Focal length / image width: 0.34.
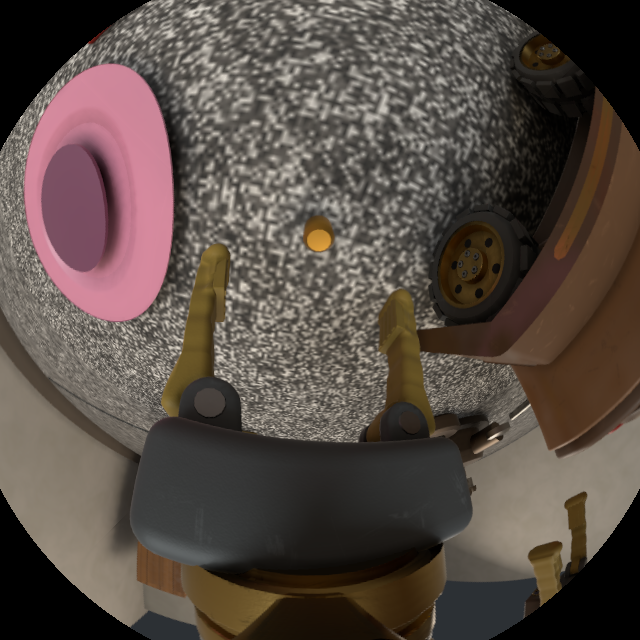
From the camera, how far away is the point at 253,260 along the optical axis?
17.7 centimetres

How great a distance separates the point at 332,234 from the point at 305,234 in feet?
0.06

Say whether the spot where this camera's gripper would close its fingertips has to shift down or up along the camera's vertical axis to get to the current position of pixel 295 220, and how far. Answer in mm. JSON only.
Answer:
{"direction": "up", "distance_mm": 54}

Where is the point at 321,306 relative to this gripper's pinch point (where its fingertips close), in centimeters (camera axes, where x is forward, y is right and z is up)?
(7.8, 0.7, -1.0)

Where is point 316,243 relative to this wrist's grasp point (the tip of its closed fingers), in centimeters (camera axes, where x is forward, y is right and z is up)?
(0.7, 0.3, 2.9)

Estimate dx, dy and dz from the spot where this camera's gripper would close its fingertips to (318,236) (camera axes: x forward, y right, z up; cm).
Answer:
(0.4, 0.4, 3.2)

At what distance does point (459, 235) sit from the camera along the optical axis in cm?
13.8

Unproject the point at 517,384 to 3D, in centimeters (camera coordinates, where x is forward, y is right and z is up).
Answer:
(39.6, 53.0, -17.3)

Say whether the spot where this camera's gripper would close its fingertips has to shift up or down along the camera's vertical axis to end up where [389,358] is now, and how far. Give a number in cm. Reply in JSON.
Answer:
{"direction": "down", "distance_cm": 4.4}

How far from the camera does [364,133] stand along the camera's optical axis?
0.362 ft

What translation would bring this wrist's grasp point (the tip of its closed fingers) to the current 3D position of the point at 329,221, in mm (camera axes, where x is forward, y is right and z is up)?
(20, 13, 52)

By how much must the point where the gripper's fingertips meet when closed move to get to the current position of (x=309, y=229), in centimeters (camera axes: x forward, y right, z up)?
(0.3, -0.2, 3.7)

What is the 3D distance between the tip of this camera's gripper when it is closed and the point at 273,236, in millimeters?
62

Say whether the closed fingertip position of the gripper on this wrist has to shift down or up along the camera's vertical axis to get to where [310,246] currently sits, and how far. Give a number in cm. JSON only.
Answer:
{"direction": "up", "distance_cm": 2.7}

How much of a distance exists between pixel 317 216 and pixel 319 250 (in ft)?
0.10

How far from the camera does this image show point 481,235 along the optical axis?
0.12 meters

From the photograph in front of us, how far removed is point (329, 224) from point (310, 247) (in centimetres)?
2.3

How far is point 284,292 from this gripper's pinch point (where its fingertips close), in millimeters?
72

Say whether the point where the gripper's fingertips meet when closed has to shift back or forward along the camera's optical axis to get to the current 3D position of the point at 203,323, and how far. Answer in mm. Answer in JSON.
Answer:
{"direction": "back", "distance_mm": 60}

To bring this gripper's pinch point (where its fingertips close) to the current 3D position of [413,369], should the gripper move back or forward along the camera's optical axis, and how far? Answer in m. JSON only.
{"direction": "back", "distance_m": 0.045}
